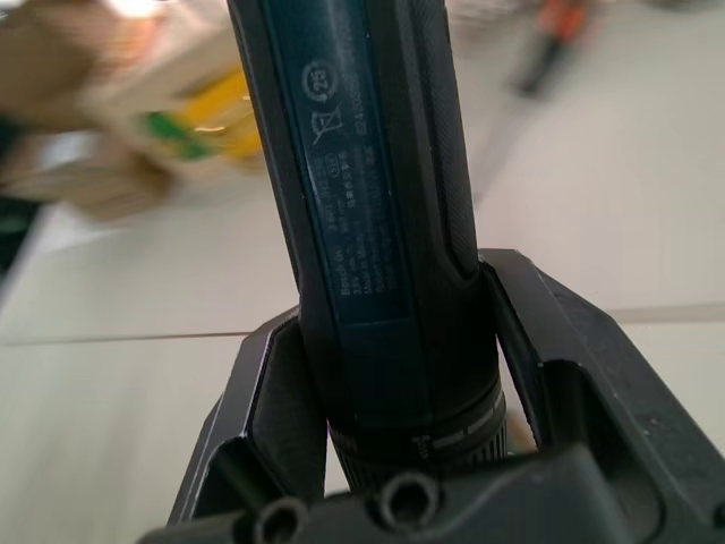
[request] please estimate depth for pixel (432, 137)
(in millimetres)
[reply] 64
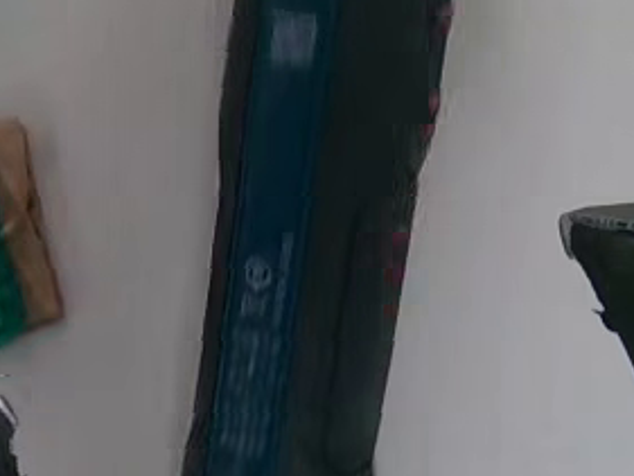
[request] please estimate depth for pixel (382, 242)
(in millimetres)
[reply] 139
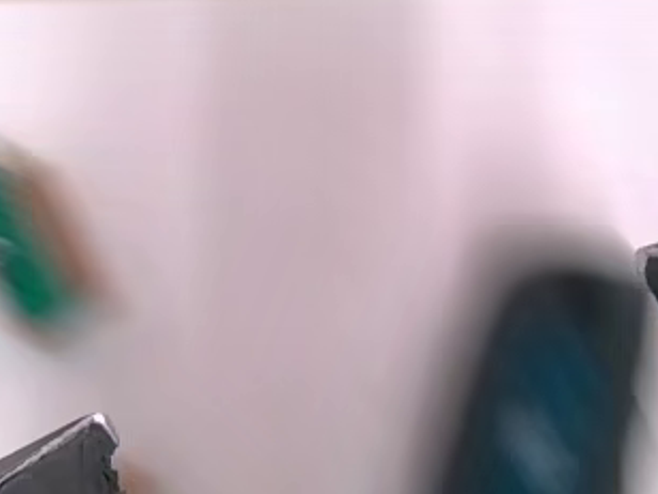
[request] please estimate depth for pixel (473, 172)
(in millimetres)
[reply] 173
